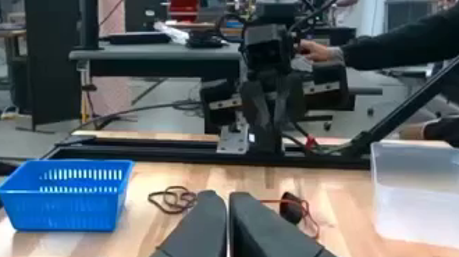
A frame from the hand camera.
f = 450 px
Q1. How far are the fingers' ends from the blue basket at [63, 195]? Tell me briefly.
A1. About 44.7 cm.

